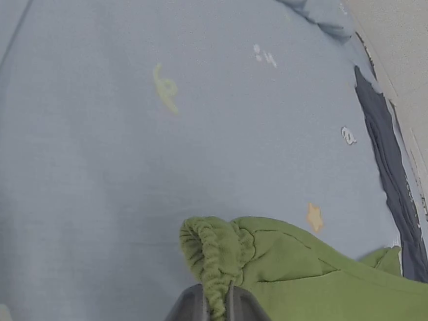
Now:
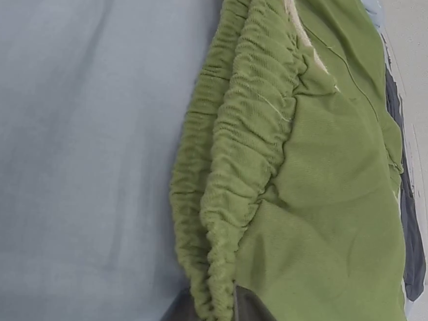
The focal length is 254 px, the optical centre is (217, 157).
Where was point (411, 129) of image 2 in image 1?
[410, 136]
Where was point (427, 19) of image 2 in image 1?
[401, 1]
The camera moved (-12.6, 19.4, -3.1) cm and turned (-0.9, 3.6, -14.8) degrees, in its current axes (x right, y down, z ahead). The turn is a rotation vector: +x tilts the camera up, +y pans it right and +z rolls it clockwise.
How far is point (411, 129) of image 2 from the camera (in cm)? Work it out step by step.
In image 1: (410, 136)
Lens distortion: too large to triangulate
Depth by eye ≈ 87.0 cm
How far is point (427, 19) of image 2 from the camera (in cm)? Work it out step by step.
In image 1: (401, 1)
Lens distortion: too large to triangulate
Depth by eye ≈ 87.5 cm
